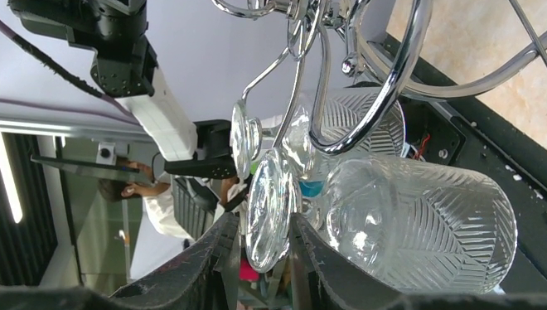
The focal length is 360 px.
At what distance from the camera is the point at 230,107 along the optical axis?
33.97 inches

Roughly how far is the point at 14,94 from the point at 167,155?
450mm

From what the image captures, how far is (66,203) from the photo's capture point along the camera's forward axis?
3.951 meters

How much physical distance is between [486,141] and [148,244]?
3652mm

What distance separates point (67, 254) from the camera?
4.162m

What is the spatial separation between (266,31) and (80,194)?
12.716ft

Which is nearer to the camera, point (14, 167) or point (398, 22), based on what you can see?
point (398, 22)

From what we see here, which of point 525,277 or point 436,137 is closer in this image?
point 525,277

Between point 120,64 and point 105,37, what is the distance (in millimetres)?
34

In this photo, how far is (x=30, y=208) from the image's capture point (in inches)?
135.23

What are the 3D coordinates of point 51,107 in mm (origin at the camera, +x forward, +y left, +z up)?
(806, 502, 108)

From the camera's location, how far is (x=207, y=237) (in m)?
0.105

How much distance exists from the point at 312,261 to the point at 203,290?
1.13 inches

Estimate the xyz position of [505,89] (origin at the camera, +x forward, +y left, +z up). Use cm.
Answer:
(44.4, -28.8, 8.1)

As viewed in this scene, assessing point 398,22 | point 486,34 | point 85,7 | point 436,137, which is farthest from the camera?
point 398,22

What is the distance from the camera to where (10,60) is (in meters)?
0.742

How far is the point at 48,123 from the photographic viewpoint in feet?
2.676

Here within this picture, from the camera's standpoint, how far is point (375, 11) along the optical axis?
2.575ft

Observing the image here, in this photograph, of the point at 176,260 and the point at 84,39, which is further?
the point at 84,39

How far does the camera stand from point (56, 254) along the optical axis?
4060 millimetres

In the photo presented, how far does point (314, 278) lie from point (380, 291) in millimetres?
17

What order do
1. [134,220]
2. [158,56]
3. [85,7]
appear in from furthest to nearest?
[134,220] > [158,56] > [85,7]

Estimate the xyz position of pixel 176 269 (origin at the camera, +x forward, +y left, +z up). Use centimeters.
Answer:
(8.2, 2.2, -2.6)
